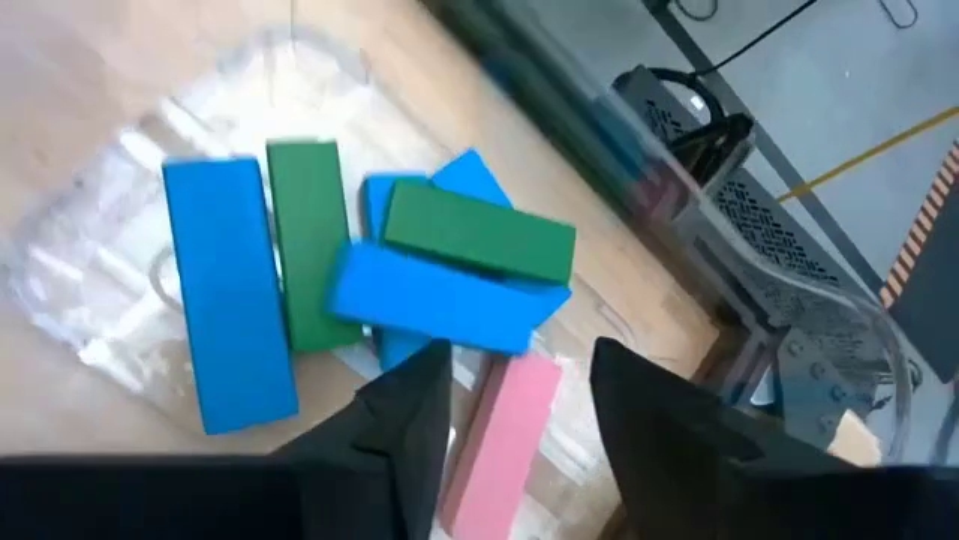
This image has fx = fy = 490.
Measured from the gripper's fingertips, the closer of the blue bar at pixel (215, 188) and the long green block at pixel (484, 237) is the long green block.
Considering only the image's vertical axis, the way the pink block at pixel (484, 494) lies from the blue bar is down.
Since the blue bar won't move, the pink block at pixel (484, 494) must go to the left in the image to meet it.
